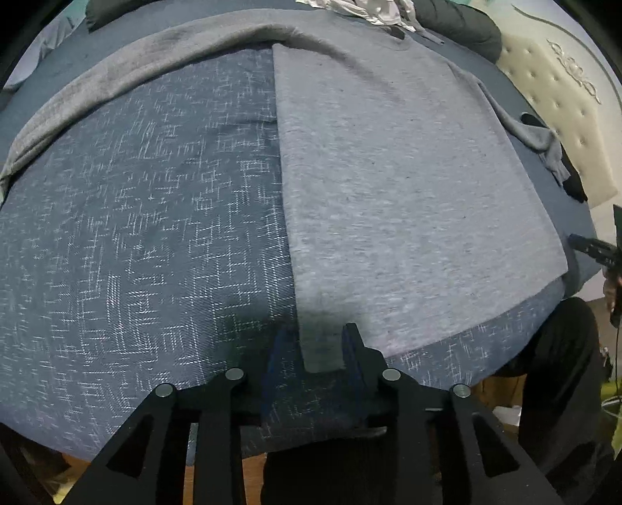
Which lies at the greater depth: the spot at pixel 222,258 or the spot at pixel 367,419? -> The spot at pixel 222,258
Give me the range from the camera to the spot at pixel 425,362. I need it in centimeters. -> 15.6 centimeters
Which of the two, the spot at pixel 480,293 or the spot at pixel 151,276, is further from the camera? -> The spot at pixel 480,293
